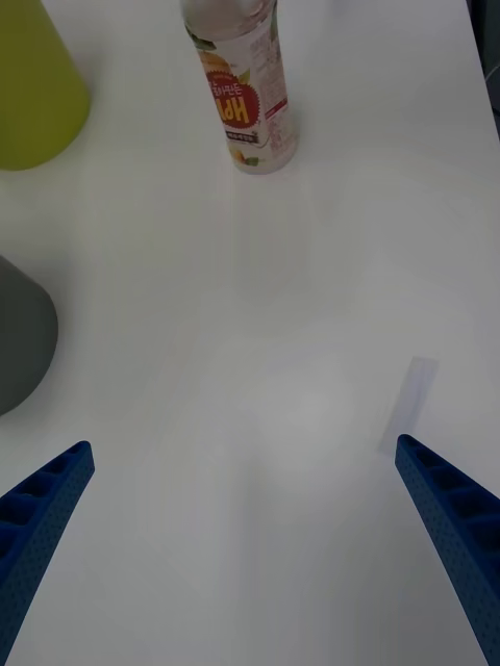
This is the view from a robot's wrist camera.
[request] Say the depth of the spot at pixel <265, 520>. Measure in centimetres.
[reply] 30.7 centimetres.
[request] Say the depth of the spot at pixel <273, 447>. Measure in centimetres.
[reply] 32.4 centimetres.
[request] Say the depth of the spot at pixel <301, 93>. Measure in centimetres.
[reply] 42.2 centimetres.
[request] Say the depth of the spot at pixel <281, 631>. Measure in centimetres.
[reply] 28.0 centimetres.
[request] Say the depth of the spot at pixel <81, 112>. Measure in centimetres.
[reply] 47.4 centimetres.
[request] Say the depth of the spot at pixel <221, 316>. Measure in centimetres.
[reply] 36.8 centimetres.
